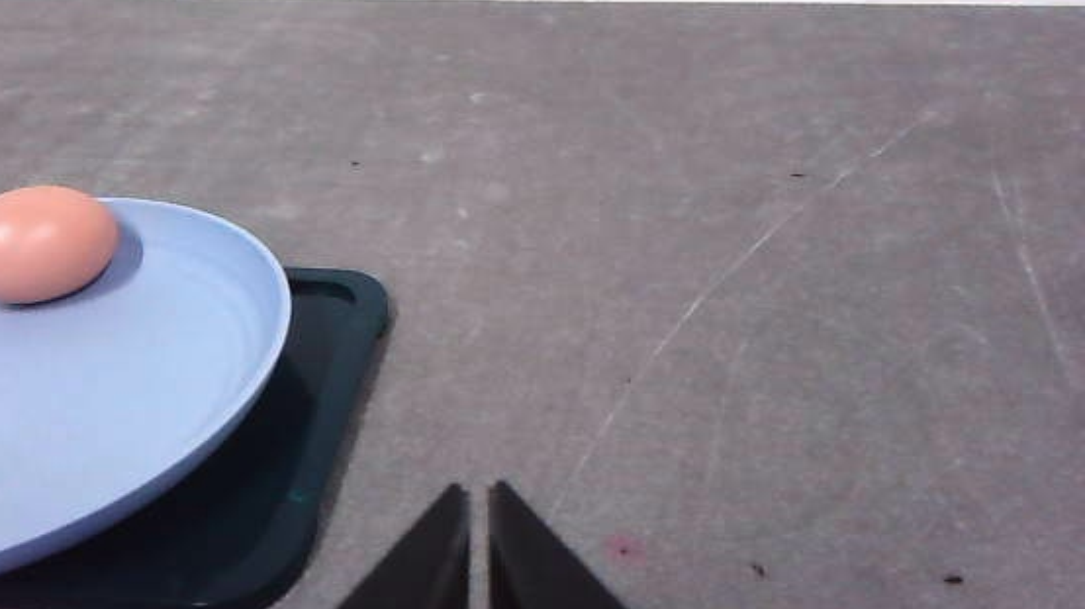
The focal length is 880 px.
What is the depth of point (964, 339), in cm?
33.5
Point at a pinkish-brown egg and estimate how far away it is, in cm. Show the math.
Pixel: (34, 245)
Edges: (34, 187), (34, 304)
Span in pixels = 304 − 187 = 117 px
Physical span ≈ 4.6 cm
Distance from the camera = focal length × physical span / span in pixels = 880 × 4.6 / 117 = 34.6 cm
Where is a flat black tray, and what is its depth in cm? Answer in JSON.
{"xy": [273, 476], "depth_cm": 27.5}
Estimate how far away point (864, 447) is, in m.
0.290
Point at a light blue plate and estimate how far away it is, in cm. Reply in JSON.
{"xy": [10, 439], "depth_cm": 28.8}
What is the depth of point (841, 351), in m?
0.331
